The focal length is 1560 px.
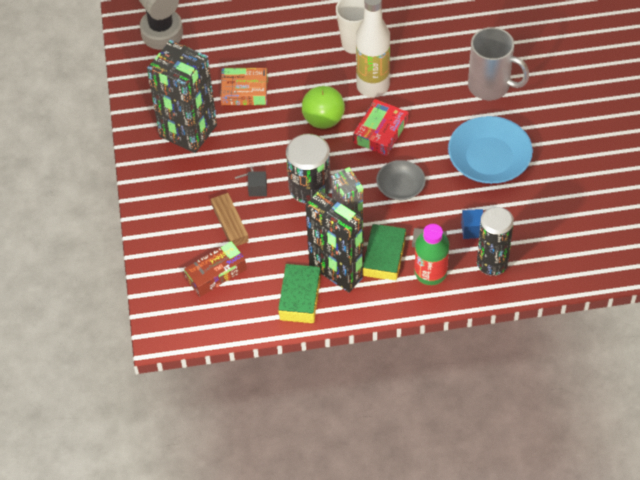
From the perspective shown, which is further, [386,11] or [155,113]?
[386,11]

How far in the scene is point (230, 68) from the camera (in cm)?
289.4

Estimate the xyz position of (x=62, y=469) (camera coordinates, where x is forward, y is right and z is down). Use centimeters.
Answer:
(315.9, -52.1, 46.5)

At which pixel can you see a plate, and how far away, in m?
(490, 149), 2.769 m

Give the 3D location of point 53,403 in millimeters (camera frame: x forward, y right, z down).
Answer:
(3243, -554, 340)

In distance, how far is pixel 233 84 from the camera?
2838 mm

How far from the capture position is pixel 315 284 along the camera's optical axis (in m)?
2.585

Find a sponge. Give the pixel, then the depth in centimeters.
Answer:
(384, 252), 262.4 centimeters

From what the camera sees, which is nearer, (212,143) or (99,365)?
(212,143)

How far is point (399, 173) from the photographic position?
9.006ft

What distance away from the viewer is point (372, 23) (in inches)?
106.32

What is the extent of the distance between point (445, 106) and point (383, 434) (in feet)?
2.414

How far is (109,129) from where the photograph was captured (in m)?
3.638

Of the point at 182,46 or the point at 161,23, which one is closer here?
the point at 182,46

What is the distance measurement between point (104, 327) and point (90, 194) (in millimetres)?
355

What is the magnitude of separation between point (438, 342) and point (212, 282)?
82.4cm

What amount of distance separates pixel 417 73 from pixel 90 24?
1221 mm

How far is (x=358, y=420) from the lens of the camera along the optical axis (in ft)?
10.503

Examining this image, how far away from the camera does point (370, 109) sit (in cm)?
279.5
